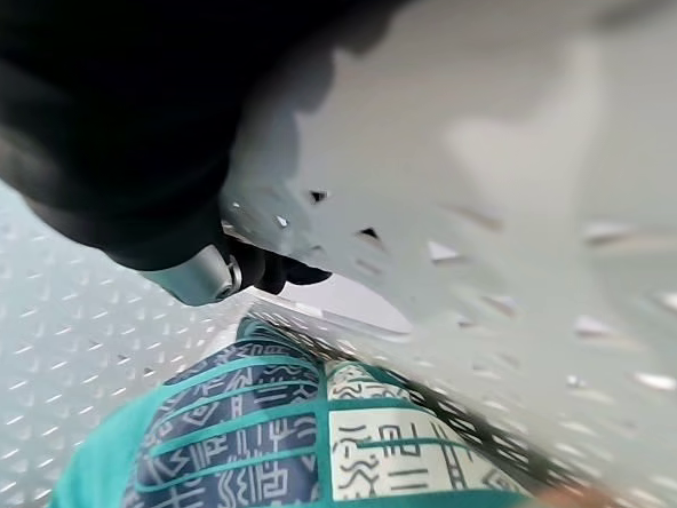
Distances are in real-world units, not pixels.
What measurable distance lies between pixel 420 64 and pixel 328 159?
0.02 meters

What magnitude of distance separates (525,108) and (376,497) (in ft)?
0.27

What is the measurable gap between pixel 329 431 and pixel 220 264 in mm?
53

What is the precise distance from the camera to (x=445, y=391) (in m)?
0.09

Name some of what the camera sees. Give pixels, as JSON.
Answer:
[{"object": "teal patterned cloth", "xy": [277, 433]}]

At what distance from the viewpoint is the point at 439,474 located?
8.1cm

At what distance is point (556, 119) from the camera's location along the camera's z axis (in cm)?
3.4

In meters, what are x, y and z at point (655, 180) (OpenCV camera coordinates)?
(0.027, -0.006, 0.032)

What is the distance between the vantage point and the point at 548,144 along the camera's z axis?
0.116ft

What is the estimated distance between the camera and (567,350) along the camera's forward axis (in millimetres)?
55

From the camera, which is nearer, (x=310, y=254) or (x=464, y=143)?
(x=464, y=143)

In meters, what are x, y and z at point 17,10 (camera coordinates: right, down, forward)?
(-0.032, -0.024, 0.035)

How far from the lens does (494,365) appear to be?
0.224 ft

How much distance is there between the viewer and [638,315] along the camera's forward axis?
43 millimetres

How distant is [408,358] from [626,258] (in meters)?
0.06

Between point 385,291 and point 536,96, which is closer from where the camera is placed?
point 536,96

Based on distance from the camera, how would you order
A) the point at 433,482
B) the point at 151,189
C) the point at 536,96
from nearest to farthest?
the point at 536,96
the point at 151,189
the point at 433,482

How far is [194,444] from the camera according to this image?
101mm
